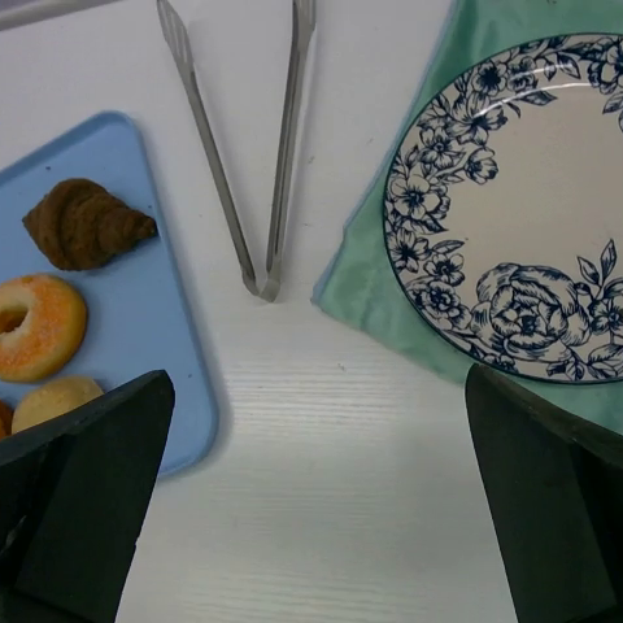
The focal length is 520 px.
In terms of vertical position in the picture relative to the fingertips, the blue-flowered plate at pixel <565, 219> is further up.
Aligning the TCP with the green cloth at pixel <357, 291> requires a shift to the right.
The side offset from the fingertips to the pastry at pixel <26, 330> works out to 21.7 centimetres to the left.
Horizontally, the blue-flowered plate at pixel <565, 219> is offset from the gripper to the right.
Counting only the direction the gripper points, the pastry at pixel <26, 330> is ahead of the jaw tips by 14.7 centimetres.
